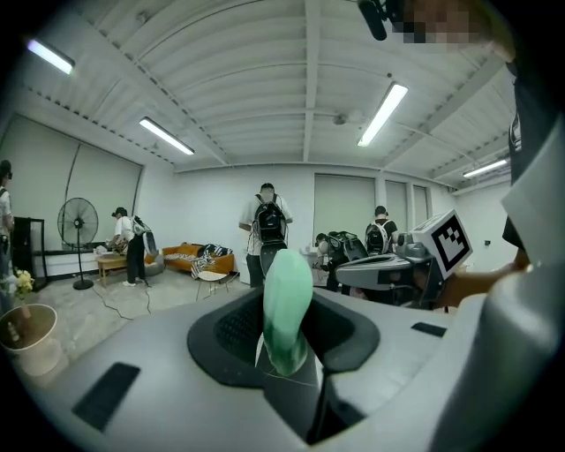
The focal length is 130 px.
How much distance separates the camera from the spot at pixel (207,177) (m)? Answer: 3.308 m
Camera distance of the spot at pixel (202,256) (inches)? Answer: 105.0 in
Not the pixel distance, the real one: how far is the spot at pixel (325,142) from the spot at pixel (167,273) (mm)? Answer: 4523 mm
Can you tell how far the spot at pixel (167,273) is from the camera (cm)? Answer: 249.5 cm
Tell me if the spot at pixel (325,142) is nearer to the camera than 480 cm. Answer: yes
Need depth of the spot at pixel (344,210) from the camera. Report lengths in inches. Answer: 116.0 in
